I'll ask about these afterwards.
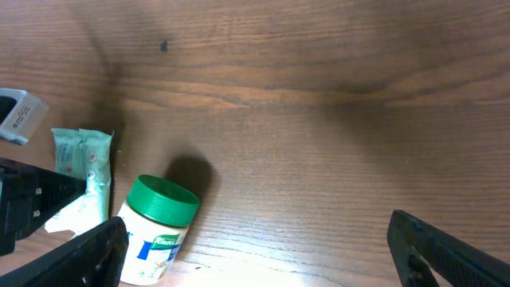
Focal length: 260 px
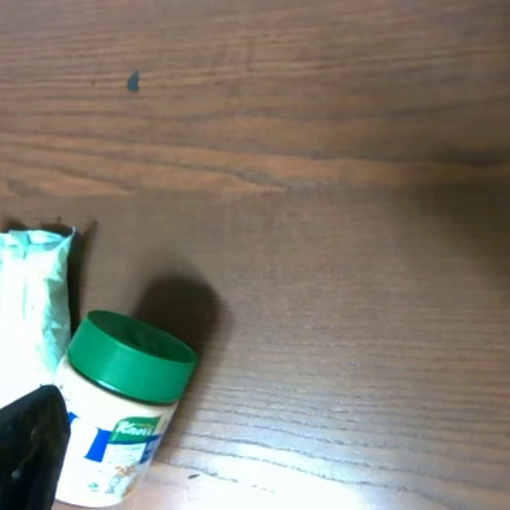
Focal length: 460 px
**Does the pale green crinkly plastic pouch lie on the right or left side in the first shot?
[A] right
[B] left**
[B]

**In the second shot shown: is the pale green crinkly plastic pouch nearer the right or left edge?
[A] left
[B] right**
[A]

